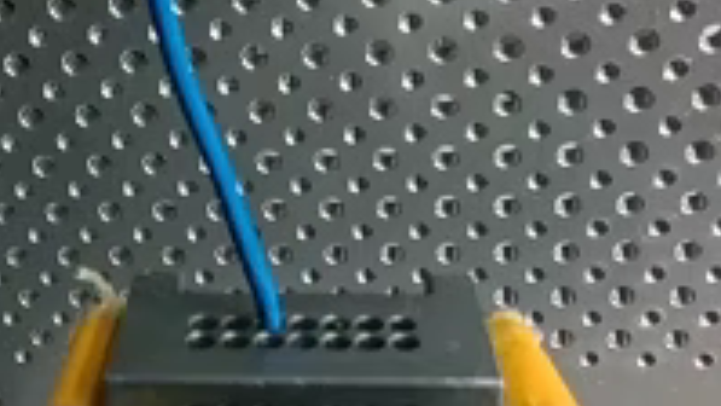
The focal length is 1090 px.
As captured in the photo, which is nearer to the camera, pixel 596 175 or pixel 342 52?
pixel 342 52

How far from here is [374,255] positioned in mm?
390

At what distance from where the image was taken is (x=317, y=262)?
39.4 centimetres

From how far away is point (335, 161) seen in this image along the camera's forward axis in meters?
0.37

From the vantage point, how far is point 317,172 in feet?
1.22

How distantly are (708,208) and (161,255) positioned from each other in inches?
7.50

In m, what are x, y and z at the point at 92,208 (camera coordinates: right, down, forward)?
(-0.096, 0.002, 0.386)

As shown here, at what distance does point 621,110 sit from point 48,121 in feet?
0.62

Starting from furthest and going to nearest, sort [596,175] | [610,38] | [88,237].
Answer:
[88,237], [596,175], [610,38]

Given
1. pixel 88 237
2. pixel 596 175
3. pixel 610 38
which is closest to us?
pixel 610 38

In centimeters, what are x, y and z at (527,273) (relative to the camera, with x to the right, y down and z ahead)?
(5.9, 2.5, 39.3)

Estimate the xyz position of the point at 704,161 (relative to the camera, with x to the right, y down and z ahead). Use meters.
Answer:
(0.110, -0.014, 0.360)

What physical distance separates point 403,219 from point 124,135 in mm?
101

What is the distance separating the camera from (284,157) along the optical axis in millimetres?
368

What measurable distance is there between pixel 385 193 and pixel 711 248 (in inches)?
4.39

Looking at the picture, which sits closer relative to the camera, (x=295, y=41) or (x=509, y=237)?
(x=295, y=41)

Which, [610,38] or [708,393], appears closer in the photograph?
[610,38]

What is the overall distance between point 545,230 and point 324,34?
0.10 metres

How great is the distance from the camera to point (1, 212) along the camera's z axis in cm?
39.3

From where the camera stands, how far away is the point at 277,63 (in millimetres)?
348

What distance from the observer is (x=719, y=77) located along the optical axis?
342mm

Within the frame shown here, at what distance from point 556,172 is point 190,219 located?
12.8 centimetres

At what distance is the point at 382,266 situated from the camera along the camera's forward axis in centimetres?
39.3
